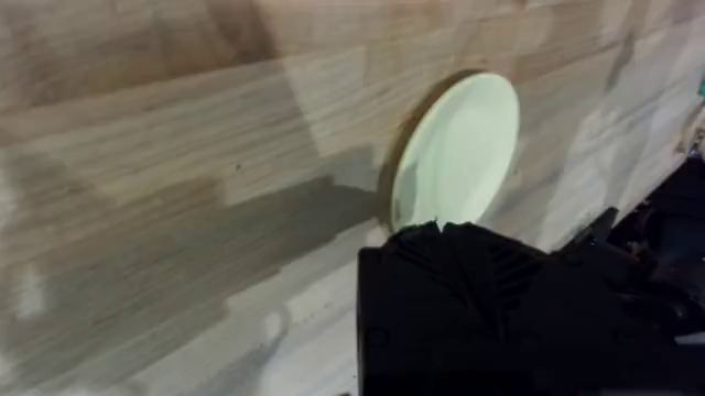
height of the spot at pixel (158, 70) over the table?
About 0.000m.
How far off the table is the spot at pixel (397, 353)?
About 0.091m.
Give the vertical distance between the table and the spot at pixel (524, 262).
About 0.091m.
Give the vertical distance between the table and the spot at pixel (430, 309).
About 0.086m.
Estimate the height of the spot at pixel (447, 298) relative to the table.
About 0.087m.
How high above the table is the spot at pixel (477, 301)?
About 0.092m.
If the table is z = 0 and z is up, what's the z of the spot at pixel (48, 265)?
About 0.000m.
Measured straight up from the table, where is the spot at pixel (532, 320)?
About 0.106m.
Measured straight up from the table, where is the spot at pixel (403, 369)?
About 0.095m.
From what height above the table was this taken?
About 0.131m.
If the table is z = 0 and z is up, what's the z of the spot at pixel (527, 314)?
About 0.104m.
